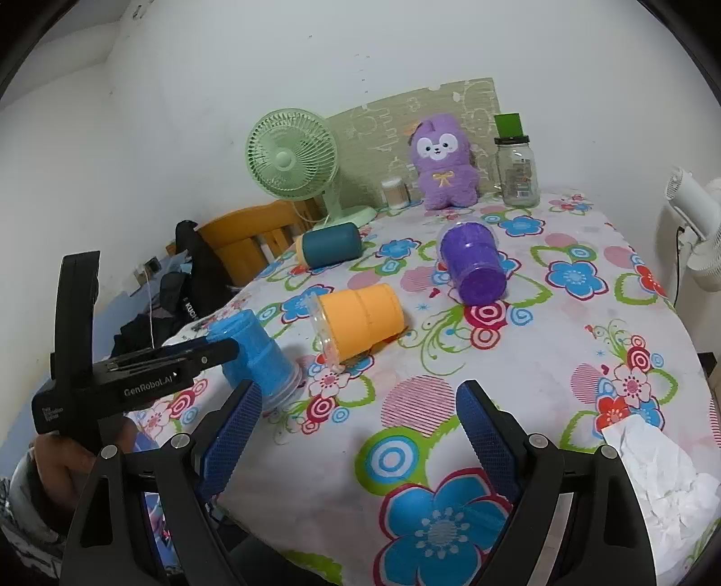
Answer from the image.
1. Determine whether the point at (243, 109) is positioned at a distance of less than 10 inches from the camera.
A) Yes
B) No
B) No
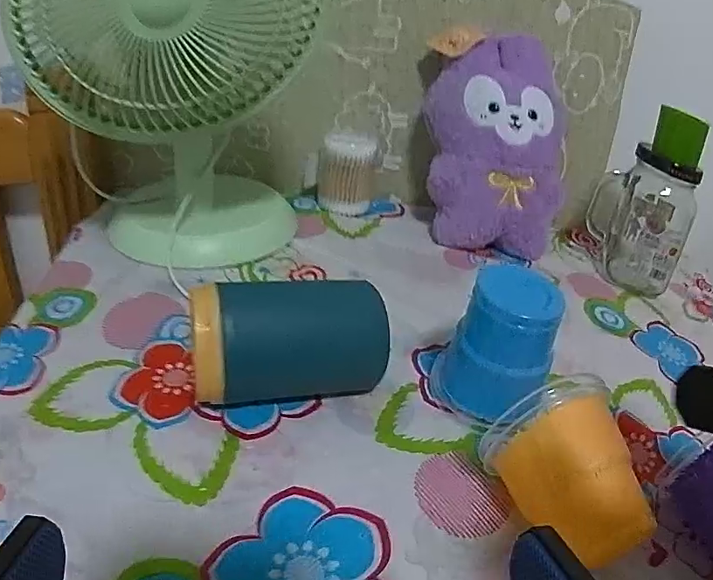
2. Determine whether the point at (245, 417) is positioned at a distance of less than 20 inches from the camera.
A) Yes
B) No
A) Yes
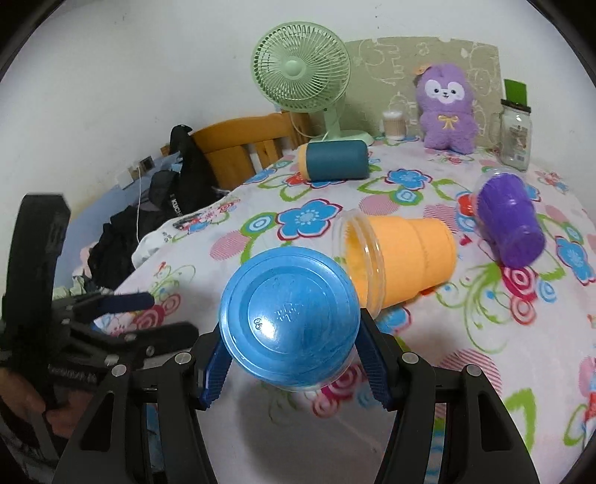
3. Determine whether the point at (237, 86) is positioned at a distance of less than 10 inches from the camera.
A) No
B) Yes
A) No
